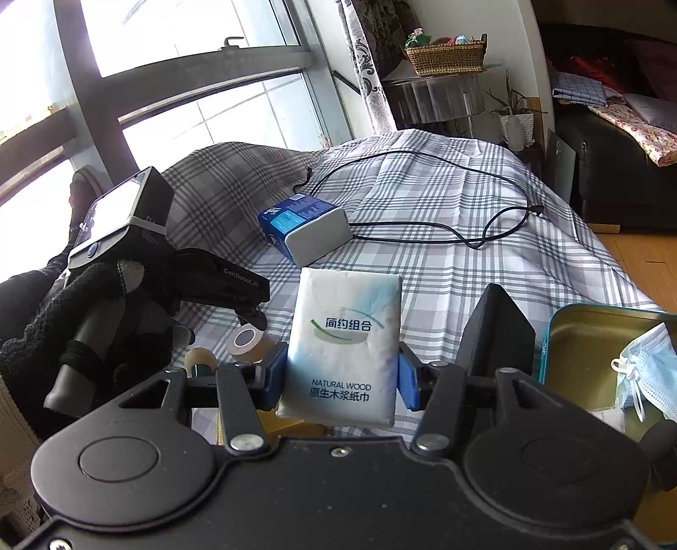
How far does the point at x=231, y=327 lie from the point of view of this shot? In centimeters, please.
39.0 centimeters.
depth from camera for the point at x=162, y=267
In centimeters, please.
18.6 centimeters.
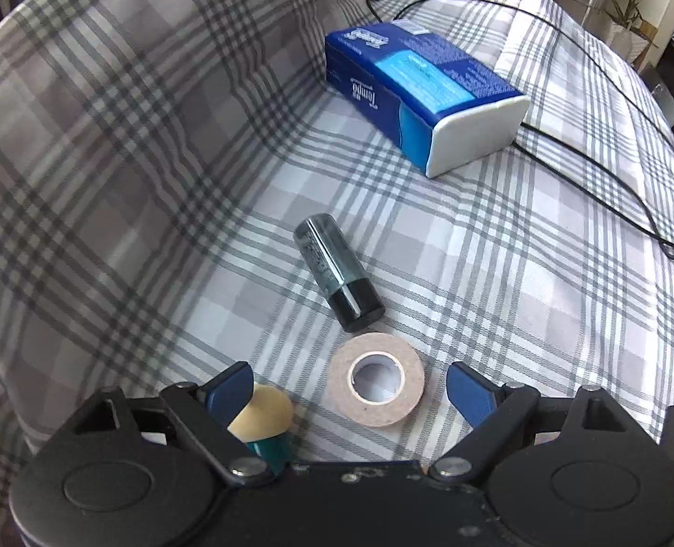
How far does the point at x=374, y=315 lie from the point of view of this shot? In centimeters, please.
18.7 centimeters.
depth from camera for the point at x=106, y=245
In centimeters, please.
15.8 centimeters.
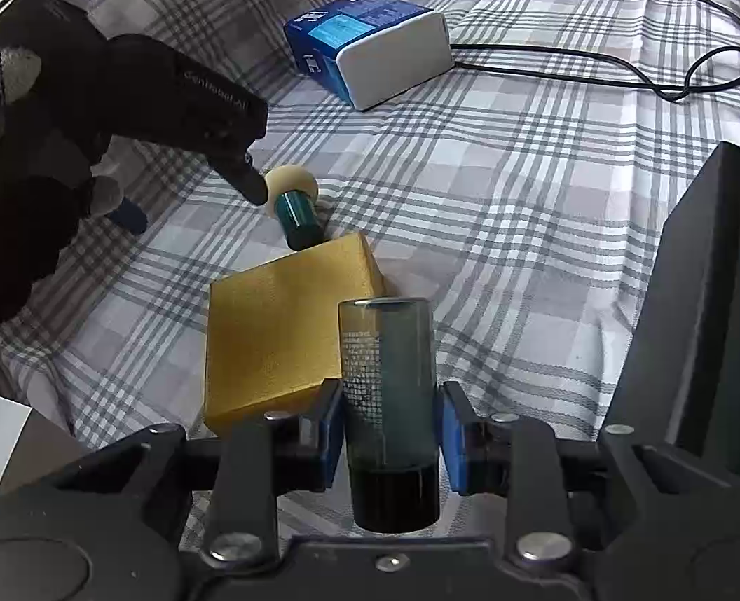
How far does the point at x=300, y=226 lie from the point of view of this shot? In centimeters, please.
28.5 centimeters.
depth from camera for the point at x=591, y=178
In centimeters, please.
27.4 centimeters.
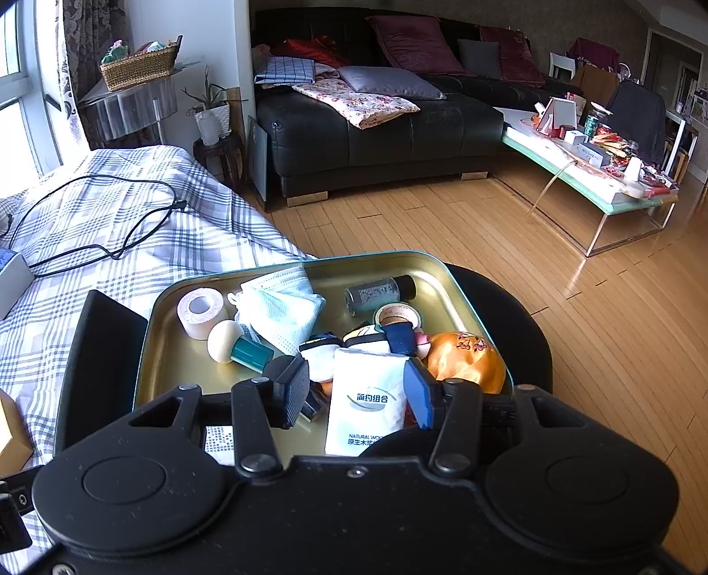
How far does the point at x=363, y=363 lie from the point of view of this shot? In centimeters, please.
21.3 centimeters.
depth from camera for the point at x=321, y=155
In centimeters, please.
102.7 centimeters.
